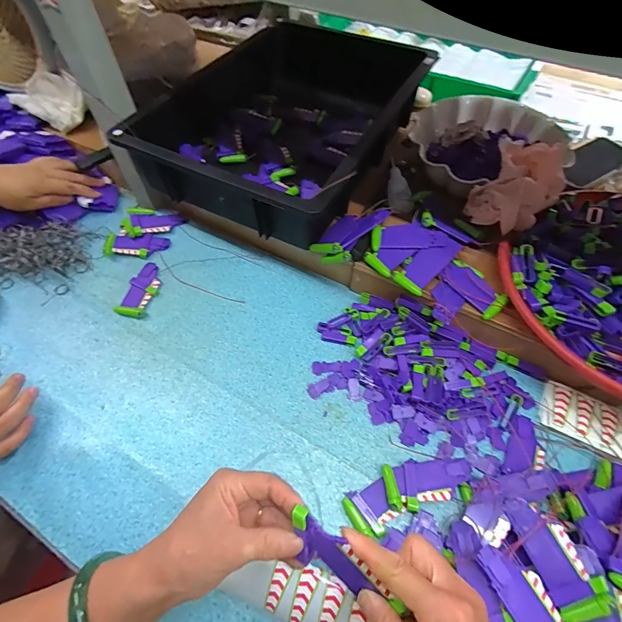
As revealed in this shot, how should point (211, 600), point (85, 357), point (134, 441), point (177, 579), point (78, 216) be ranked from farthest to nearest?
point (78, 216) > point (85, 357) > point (134, 441) > point (211, 600) > point (177, 579)

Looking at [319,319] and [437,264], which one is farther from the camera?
[319,319]

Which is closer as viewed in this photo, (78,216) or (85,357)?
(85,357)

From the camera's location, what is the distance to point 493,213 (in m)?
0.428

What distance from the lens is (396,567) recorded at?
0.231 m

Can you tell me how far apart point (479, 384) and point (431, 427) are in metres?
0.077

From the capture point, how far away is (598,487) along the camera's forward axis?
0.354 m

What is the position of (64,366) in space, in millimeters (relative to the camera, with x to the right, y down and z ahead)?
(-312, 70, 451)

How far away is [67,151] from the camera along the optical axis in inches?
24.29

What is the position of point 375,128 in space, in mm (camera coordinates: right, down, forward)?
(84, -235, 459)

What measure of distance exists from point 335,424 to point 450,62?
3.042 ft

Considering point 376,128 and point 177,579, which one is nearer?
point 177,579

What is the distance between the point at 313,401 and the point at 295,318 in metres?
0.118

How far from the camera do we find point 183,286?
1.700ft

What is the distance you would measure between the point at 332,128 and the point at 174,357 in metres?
0.454

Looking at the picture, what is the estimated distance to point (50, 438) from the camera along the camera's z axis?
1.318ft

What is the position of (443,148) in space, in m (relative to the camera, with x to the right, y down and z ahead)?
(0.208, -0.255, 0.559)

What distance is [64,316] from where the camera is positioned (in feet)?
1.614

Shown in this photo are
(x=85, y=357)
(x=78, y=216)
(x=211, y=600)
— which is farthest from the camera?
(x=78, y=216)

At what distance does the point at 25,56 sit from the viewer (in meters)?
0.635

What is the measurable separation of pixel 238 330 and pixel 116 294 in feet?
0.610

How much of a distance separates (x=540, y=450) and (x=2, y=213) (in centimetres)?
79.8

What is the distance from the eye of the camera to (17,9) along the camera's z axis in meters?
0.570
